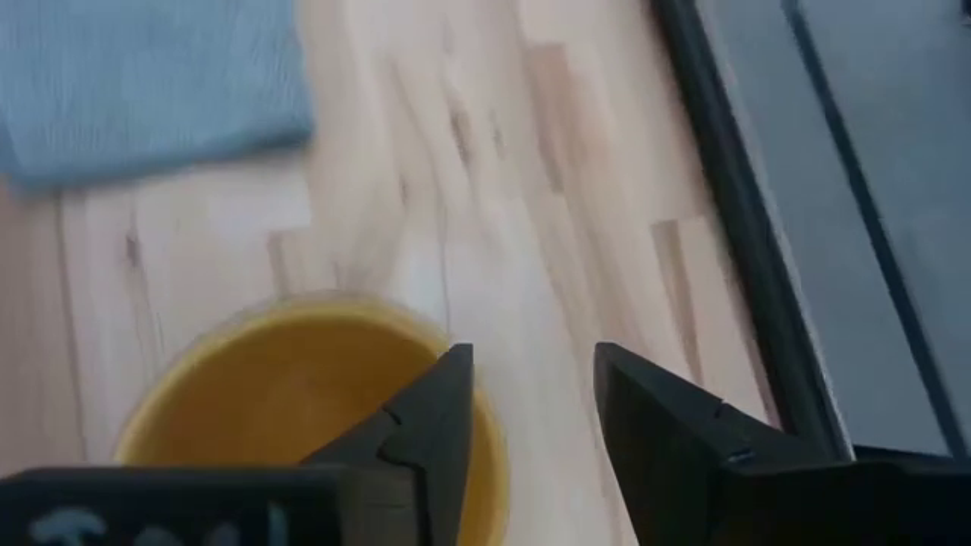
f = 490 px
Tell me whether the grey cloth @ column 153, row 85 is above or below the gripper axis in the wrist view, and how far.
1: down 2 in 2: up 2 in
2
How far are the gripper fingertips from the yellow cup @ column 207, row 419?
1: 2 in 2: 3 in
2
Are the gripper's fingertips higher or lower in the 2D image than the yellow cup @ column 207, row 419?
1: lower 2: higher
2
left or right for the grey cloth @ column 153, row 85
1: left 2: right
1
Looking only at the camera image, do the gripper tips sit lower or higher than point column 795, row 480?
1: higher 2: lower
1
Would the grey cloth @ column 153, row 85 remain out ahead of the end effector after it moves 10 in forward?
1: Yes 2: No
2
